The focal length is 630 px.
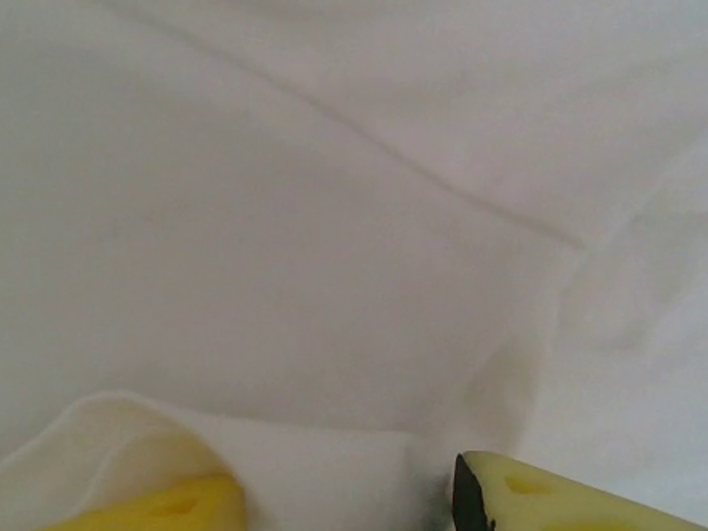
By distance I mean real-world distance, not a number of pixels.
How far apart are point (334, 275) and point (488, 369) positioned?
0.112ft

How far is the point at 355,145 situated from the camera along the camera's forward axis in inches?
4.04

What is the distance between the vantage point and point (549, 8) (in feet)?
0.34

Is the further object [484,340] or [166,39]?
[484,340]

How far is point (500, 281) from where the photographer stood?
0.370ft

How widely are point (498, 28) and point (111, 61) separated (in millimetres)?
62

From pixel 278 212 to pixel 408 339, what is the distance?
3.2 cm

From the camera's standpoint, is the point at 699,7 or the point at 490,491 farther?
the point at 699,7

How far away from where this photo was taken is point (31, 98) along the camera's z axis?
9.2 centimetres

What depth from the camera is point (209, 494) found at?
0.262 feet

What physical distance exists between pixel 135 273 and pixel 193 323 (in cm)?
1.2

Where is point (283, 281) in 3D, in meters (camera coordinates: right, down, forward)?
(-0.012, 0.003, 0.105)

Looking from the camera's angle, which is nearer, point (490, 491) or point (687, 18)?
point (490, 491)

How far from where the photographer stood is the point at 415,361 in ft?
0.37

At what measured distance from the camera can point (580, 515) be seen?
0.07 meters

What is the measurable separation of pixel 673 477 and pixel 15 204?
0.436 ft

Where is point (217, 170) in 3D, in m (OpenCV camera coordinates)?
(-0.022, -0.015, 0.099)

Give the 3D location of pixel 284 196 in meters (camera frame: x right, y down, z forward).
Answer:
(-0.011, -0.011, 0.102)

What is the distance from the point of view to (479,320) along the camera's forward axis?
114 millimetres

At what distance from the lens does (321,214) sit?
4.09 inches
